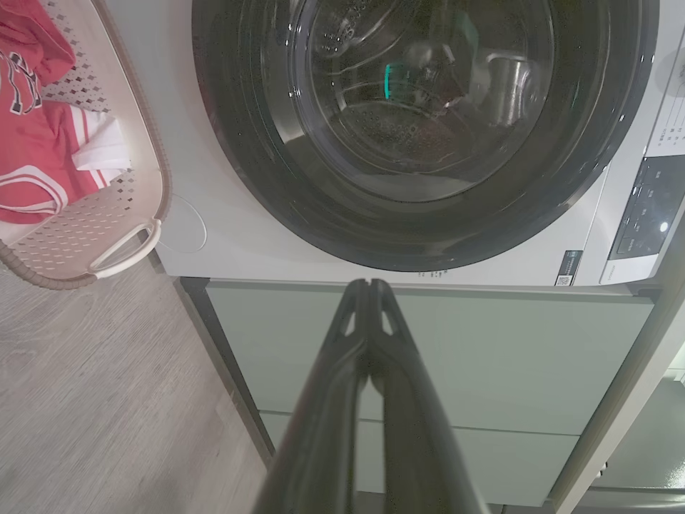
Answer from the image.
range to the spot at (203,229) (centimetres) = 61.8
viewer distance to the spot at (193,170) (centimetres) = 55.8
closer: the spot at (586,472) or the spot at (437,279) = spot at (437,279)
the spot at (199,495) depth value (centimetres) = 82.8
